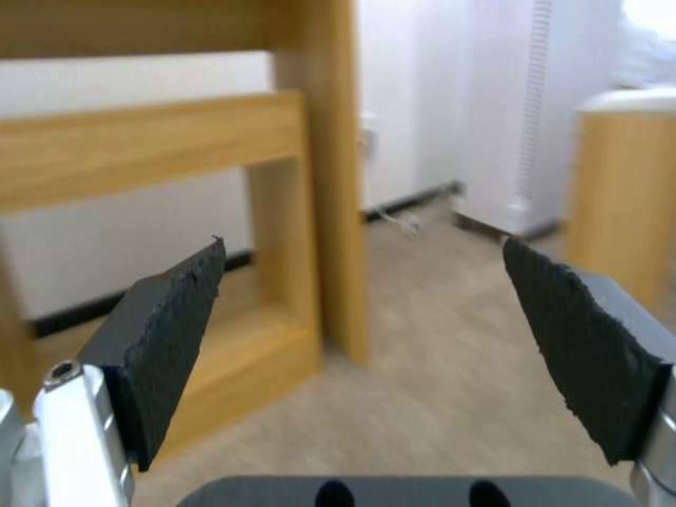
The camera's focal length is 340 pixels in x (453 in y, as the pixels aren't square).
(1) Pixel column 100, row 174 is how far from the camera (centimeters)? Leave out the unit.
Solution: 50.5
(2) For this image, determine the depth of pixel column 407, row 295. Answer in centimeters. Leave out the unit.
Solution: 109.4
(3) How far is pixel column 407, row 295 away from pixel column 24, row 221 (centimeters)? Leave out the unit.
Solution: 113.8
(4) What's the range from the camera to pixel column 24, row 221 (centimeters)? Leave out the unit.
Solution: 98.0
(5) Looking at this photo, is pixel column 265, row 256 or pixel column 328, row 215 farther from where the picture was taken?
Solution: pixel column 265, row 256
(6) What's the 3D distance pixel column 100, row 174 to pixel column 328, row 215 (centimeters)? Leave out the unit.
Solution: 44.5
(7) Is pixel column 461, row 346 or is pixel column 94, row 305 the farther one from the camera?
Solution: pixel column 94, row 305
